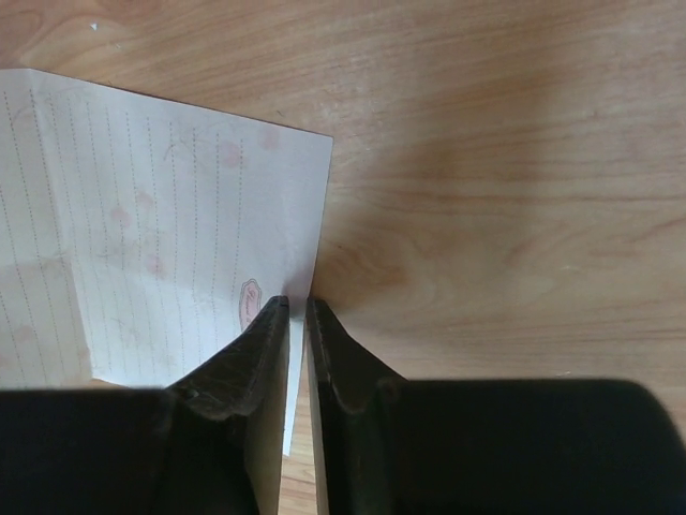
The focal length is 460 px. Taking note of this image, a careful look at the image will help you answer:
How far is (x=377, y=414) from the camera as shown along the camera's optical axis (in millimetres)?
40

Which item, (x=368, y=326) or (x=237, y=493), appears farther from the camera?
(x=368, y=326)

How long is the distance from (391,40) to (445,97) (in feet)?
0.06

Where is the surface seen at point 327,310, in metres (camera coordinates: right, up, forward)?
(-0.005, -0.015, 0.128)

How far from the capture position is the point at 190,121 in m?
0.13

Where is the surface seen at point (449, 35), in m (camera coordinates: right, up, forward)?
(0.023, 0.048, 0.102)

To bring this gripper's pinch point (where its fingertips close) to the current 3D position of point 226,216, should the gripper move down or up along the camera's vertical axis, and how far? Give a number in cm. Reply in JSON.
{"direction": "up", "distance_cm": 3.0}

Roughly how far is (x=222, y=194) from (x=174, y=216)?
0.02m

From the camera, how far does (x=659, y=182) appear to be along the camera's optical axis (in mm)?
104

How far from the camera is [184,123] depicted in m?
0.13

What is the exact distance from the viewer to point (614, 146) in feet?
0.34

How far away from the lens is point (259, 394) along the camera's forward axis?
0.07 meters

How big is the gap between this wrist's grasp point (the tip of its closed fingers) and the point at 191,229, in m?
0.04

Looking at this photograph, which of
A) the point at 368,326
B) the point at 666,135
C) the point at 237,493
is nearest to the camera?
the point at 237,493

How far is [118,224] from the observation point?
0.16 meters

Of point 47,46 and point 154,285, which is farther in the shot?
point 154,285

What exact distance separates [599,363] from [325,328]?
7.5cm

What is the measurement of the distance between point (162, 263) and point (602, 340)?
139 mm

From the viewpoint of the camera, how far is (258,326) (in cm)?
11.2

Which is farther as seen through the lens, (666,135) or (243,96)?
(243,96)

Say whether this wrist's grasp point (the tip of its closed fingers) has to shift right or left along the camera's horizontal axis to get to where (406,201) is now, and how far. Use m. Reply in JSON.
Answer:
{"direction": "right", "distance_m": 0.036}

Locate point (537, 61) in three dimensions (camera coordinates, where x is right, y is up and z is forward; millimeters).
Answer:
(40, 41, 100)

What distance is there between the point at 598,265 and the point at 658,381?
3.8cm

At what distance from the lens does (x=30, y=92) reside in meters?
0.14

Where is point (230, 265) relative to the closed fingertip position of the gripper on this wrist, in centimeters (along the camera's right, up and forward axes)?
(-1.8, 1.4, 0.5)

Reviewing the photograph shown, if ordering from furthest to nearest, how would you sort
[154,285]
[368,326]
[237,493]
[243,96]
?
[154,285] > [368,326] > [243,96] > [237,493]
